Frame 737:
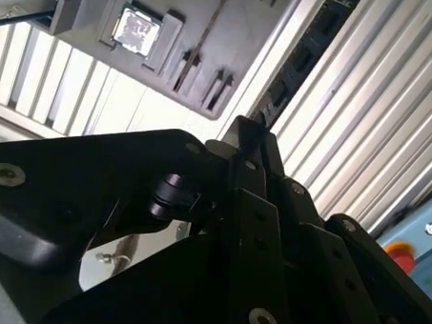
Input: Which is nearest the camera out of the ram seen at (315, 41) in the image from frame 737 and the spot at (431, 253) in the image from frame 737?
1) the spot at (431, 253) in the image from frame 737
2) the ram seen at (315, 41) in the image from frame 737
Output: 2
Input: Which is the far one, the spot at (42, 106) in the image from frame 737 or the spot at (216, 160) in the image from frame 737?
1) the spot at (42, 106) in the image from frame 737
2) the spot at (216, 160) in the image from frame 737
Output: 1
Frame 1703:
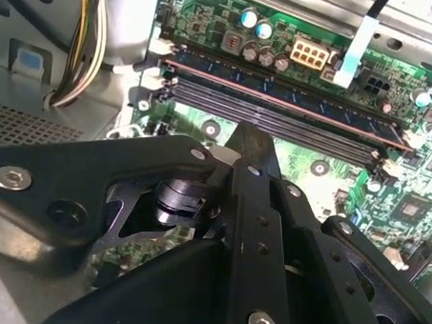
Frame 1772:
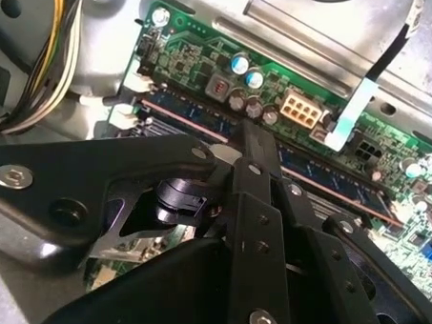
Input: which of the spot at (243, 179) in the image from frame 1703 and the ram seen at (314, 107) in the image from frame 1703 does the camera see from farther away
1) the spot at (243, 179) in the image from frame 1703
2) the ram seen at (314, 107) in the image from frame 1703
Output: 2
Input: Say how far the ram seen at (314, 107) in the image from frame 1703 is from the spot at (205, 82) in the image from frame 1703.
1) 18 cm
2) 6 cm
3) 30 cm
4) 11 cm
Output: 2
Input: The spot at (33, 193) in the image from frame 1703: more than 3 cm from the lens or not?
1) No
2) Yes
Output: 2
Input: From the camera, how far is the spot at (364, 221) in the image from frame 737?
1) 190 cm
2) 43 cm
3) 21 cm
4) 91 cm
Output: 2
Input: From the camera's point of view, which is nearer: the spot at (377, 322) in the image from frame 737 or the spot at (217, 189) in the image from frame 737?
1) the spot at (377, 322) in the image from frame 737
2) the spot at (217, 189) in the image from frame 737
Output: 1
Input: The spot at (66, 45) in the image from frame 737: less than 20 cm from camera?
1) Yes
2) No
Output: 2
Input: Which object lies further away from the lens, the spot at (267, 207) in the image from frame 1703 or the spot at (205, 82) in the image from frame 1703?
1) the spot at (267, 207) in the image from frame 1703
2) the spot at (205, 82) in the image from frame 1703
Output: 2
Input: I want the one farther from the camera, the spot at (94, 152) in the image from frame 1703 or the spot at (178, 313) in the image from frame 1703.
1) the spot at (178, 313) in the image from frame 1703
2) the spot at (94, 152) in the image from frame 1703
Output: 2
